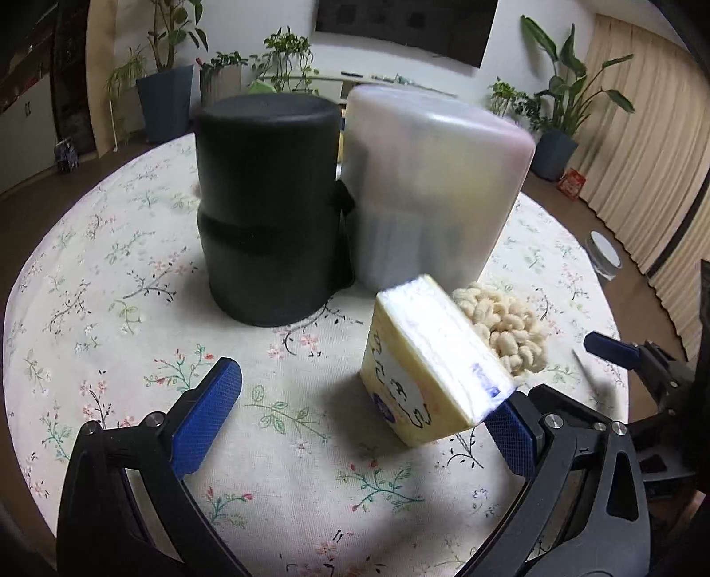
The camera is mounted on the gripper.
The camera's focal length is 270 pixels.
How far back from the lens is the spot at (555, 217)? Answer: 150.9 cm
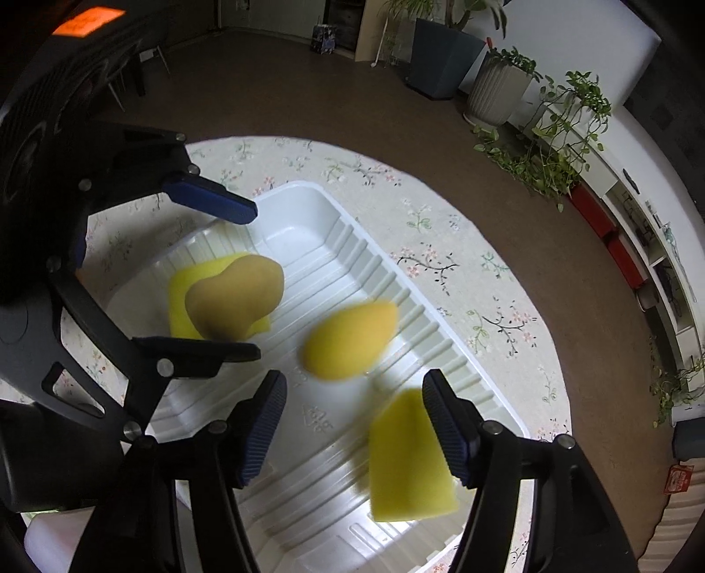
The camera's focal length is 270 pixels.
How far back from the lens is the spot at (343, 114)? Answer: 106.5 cm
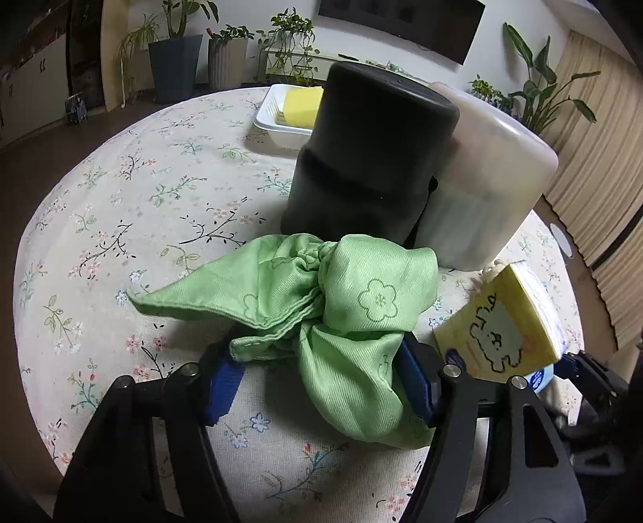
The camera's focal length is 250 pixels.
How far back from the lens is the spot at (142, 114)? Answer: 121.0 cm
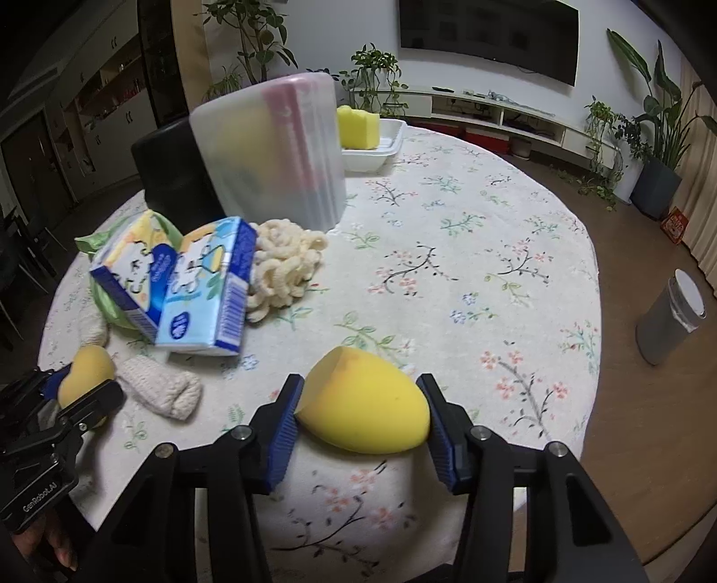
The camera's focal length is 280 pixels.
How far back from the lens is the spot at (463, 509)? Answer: 8.8 cm
